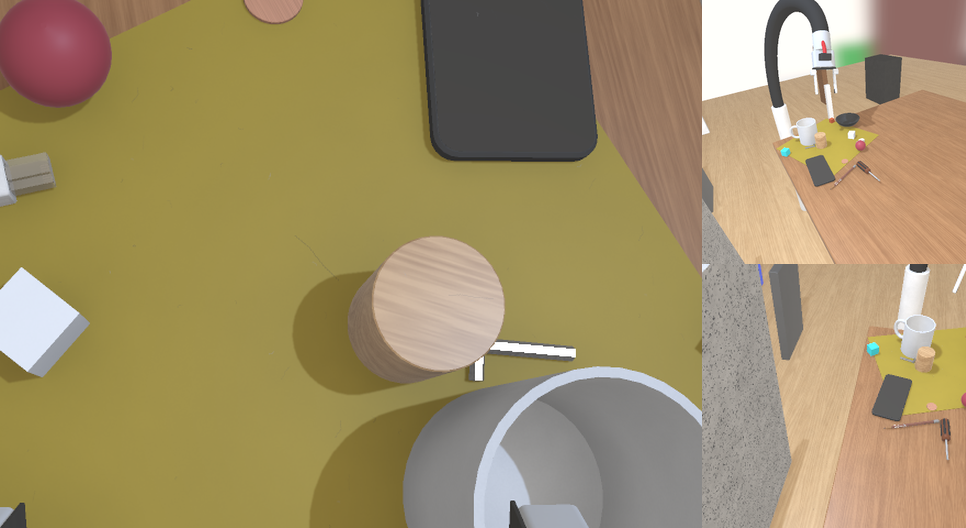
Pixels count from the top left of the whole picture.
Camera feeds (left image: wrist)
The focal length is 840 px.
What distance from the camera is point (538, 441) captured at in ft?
1.05

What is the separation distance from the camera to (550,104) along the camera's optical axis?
34.7 centimetres

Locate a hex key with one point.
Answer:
(523,352)

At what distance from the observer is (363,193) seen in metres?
0.34

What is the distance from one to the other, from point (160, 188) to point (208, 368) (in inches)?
2.81

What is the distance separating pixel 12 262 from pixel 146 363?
61 mm

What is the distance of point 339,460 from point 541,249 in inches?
4.63

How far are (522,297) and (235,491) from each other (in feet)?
0.44

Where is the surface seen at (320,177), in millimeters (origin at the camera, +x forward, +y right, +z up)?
(334, -12, 34)

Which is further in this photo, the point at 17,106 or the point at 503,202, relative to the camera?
the point at 503,202

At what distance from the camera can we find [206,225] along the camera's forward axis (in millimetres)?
323

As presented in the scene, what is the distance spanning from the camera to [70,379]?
0.30 meters

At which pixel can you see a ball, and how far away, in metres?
(53, 52), 0.289 metres

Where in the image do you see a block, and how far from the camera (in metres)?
[30, 324], 0.282 metres

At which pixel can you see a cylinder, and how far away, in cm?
(427, 310), 27.4 cm

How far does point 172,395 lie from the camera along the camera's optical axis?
309mm

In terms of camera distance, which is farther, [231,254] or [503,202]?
[503,202]

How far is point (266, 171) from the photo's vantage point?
0.33m

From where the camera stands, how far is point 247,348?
1.037 ft

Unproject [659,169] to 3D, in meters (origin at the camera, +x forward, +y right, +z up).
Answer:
(0.360, 0.133, 0.041)
